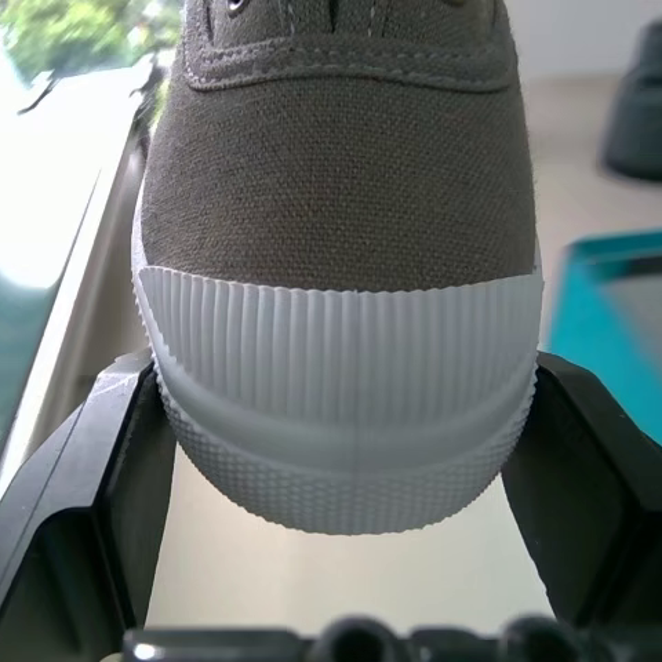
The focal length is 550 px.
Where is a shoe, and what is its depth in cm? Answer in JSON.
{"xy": [337, 275], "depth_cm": 6.4}
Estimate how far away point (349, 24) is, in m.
0.062
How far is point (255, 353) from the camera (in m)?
0.064
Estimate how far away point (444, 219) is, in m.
0.064
